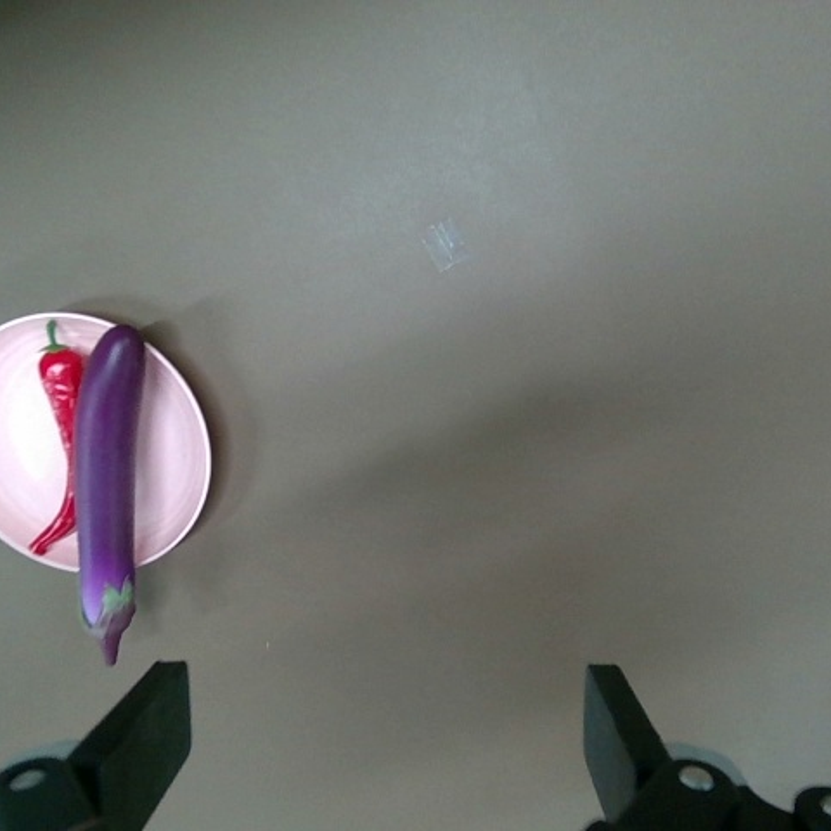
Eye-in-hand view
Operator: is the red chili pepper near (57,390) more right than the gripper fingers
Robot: no
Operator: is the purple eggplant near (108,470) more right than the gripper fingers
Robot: no
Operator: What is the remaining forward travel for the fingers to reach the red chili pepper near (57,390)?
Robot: That'd be 309 millimetres.
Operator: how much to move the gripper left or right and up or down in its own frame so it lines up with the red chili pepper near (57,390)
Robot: It's 253 millimetres to the left and 58 millimetres up in the gripper's frame.
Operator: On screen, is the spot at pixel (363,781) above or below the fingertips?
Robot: In the image, the spot at pixel (363,781) is below the fingertips.
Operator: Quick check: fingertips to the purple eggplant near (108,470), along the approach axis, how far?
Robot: About 290 millimetres.
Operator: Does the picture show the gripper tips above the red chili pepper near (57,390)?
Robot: No.
